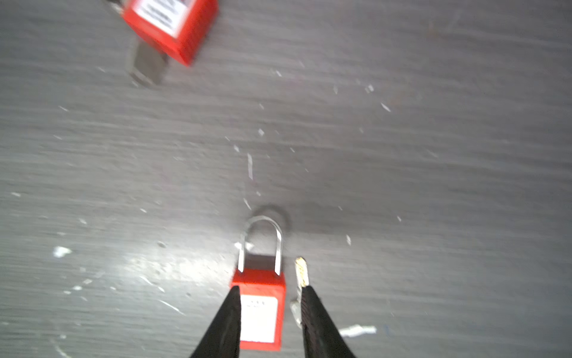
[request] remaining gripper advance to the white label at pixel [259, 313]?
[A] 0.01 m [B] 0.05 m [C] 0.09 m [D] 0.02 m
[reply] [D]
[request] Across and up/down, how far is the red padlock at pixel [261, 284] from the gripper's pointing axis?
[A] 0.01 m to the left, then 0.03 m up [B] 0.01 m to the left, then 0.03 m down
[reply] [B]
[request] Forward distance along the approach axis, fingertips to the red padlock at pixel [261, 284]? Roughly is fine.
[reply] 0.03 m
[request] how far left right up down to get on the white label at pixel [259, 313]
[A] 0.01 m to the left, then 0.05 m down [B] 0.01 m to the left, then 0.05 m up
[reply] [A]
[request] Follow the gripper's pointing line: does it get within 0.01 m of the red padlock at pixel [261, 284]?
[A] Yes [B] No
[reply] [B]
